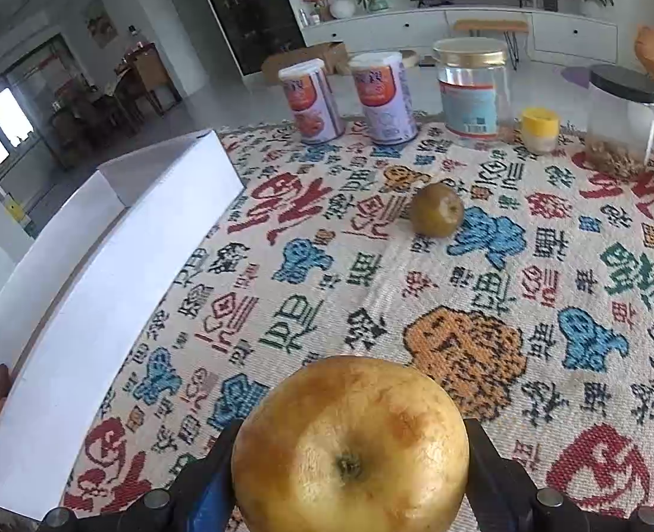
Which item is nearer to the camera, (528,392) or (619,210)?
(528,392)

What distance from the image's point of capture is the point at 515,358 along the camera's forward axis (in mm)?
217

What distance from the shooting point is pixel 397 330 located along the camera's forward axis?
10.28 inches

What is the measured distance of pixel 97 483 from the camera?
0.24 metres

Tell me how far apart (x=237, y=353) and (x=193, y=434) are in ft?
0.25

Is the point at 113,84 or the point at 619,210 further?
the point at 113,84

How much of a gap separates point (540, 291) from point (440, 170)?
0.624ft

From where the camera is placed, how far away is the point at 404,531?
6.4 centimetres

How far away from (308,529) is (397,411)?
1.33 inches

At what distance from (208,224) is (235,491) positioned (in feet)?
1.30

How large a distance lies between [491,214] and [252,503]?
317mm

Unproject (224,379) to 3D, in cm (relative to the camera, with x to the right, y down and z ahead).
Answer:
(-8.5, 8.9, 27.9)

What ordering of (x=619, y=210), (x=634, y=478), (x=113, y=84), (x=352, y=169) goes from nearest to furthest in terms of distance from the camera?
(x=634, y=478) < (x=619, y=210) < (x=352, y=169) < (x=113, y=84)

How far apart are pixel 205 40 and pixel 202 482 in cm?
471.7

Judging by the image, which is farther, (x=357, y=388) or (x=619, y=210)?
(x=619, y=210)

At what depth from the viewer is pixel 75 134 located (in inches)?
152.95

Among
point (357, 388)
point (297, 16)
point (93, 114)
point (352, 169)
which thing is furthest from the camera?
point (93, 114)

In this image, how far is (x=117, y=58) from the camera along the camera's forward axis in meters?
3.58

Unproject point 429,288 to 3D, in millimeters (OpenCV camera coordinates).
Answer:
(80, 16, 279)

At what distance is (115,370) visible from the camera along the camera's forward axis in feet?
1.06

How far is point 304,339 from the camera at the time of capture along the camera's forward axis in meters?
0.28

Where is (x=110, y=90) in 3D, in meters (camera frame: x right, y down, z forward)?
(-2.350, -2.023, 3.190)

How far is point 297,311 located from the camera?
1.001ft
